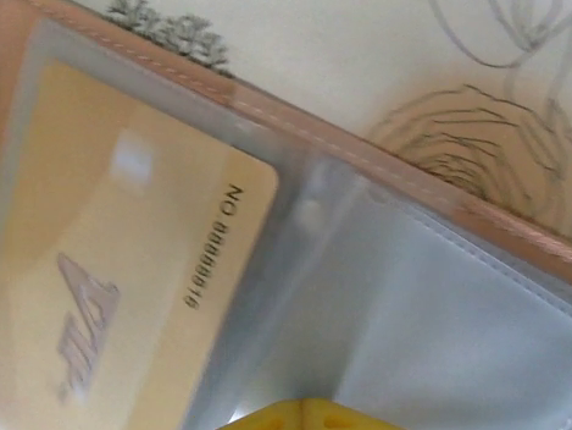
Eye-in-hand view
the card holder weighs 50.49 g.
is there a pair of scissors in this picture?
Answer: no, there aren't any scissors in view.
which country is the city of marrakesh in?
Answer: morocco
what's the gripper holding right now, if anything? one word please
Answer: nothing
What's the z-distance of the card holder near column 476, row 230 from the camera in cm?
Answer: 8.2 cm
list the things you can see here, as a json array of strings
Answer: ["gold card", "card holder with clear sleeves", "white surface with dark line drawings", "yellow gripper tips"]
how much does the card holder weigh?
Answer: the card holder weighs 50.49 g.
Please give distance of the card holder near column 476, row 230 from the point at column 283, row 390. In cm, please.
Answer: 5.0 cm
